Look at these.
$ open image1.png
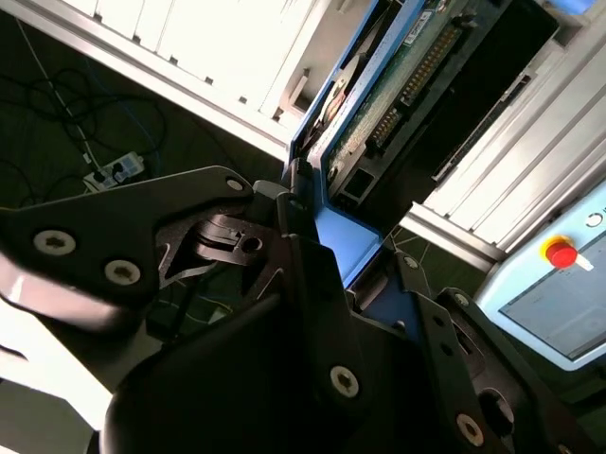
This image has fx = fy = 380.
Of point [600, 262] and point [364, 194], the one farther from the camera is point [600, 262].
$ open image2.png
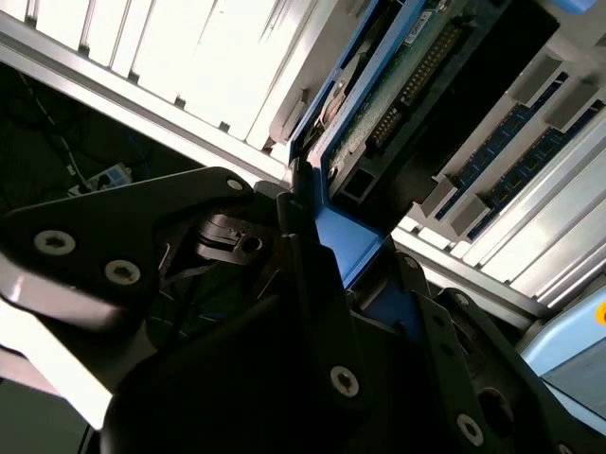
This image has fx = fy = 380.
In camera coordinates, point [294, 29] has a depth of 27.5cm.
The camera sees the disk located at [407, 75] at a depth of 11.4cm.
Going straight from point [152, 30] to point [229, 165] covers 11.7cm.
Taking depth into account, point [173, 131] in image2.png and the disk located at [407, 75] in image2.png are 25.0cm apart.
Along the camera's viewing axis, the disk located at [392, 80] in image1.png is 12.6cm out.
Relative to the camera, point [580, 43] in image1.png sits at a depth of 36.4cm.
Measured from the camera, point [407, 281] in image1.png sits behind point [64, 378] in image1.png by 5.0cm.
